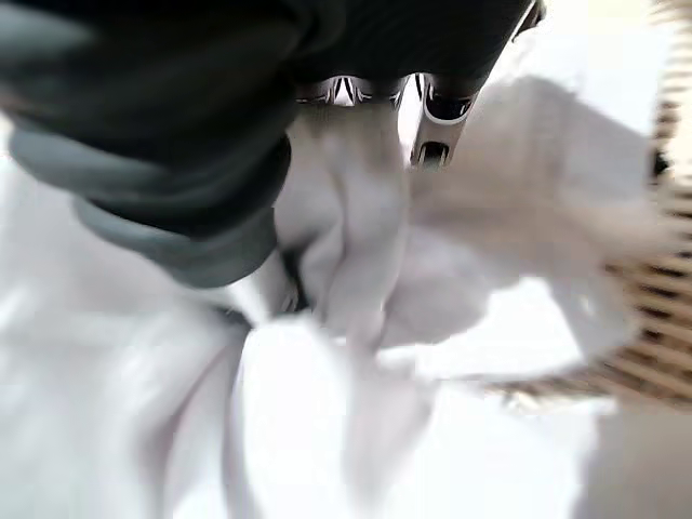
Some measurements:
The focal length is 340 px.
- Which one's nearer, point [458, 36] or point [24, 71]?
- point [24, 71]
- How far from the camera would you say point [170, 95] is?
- 45 mm
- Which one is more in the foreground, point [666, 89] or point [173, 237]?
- point [173, 237]
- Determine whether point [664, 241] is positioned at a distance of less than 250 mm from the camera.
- yes
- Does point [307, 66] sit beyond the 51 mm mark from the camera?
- yes
